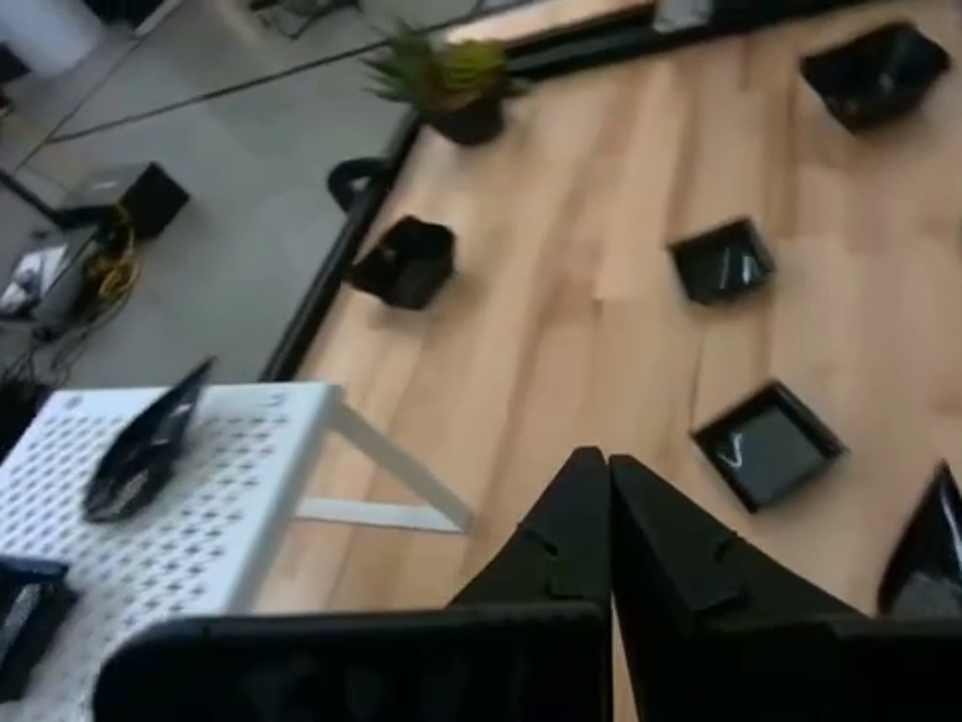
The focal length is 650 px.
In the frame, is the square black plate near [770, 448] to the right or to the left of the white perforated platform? right
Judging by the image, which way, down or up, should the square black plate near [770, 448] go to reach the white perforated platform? down
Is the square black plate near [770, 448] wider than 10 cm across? no
